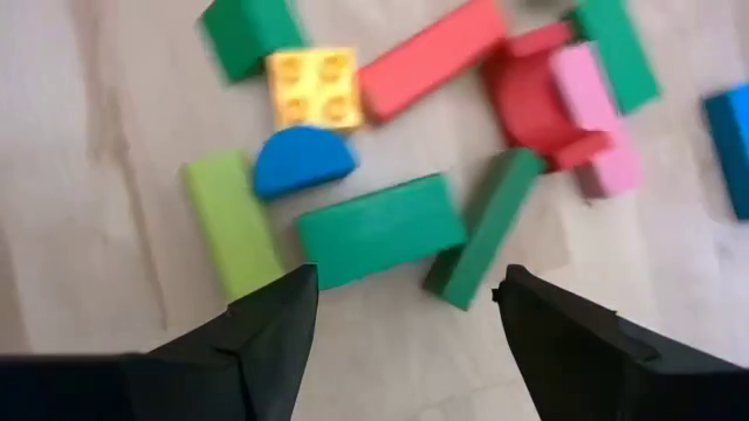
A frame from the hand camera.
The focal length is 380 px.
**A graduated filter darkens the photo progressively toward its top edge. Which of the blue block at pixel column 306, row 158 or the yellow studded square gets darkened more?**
the yellow studded square

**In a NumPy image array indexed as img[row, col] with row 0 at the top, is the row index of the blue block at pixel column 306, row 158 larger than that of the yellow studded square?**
yes

